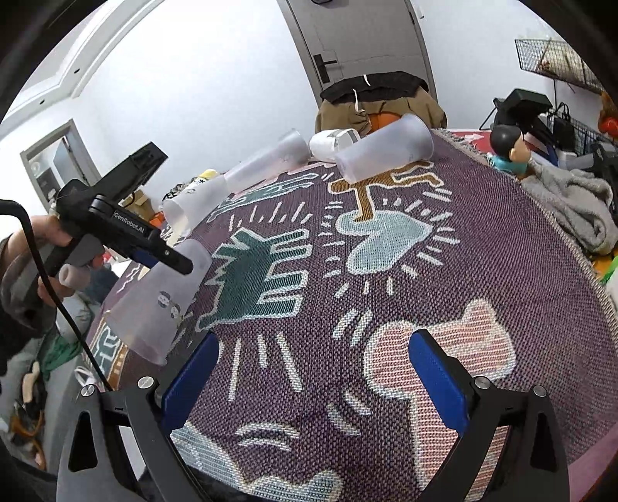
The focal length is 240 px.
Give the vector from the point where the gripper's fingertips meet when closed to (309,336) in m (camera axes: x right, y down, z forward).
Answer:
(-0.004, 0.022, 0.061)

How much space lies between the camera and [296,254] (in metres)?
0.275

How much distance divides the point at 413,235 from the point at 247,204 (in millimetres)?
314

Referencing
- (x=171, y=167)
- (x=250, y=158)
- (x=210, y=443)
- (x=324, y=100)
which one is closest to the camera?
(x=210, y=443)

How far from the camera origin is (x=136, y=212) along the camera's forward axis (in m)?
2.123

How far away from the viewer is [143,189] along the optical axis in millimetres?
2072

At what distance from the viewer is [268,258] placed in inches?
11.24

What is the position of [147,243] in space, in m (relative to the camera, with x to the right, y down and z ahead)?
(-0.149, -0.020, 0.177)

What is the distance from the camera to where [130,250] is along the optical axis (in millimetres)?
237

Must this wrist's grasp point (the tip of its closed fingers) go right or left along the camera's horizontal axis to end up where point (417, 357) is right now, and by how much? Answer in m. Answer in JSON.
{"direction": "right", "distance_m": 0.049}

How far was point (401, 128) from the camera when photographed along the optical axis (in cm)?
31.3

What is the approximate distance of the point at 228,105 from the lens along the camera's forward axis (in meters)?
1.473

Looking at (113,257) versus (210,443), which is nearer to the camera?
(210,443)

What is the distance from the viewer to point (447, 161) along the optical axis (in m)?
0.331

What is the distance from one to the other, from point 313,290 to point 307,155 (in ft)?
1.202

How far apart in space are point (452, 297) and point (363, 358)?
0.085 metres

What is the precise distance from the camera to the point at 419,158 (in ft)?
1.112

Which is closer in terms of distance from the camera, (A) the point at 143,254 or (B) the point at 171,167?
(A) the point at 143,254

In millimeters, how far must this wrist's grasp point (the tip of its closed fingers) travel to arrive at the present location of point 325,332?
63

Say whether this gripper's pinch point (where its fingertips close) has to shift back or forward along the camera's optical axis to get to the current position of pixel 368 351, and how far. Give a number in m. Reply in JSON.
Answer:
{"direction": "forward", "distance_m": 0.037}

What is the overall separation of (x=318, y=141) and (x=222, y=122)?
64.80 inches

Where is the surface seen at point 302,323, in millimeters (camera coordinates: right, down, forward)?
(-9, 50, 200)

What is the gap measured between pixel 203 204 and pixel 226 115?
63.39 inches

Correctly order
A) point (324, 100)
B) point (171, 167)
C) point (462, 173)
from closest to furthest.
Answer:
point (462, 173) → point (324, 100) → point (171, 167)

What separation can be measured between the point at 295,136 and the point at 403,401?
0.493 metres

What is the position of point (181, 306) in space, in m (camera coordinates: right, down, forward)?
(-0.149, 0.046, 0.240)

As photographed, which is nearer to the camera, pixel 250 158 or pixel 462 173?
pixel 462 173
